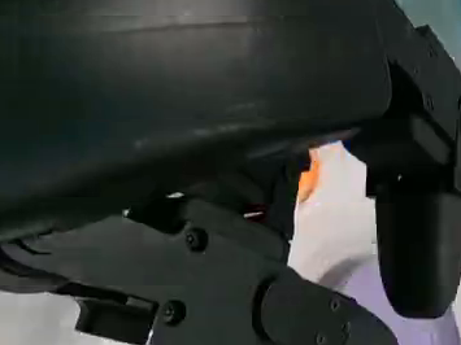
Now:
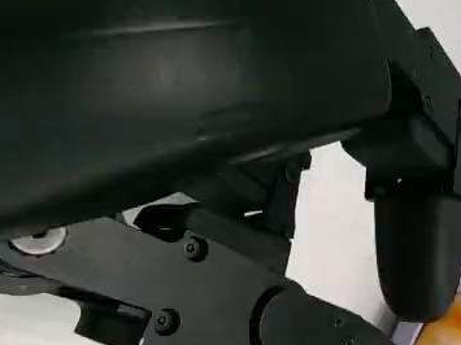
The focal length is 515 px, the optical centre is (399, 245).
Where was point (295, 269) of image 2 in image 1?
hidden
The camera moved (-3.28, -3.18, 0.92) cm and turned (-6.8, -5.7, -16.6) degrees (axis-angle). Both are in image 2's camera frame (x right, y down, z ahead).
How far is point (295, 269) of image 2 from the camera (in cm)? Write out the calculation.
Same point in image 1: hidden, so can't triangulate
Depth ≈ 23.1 cm
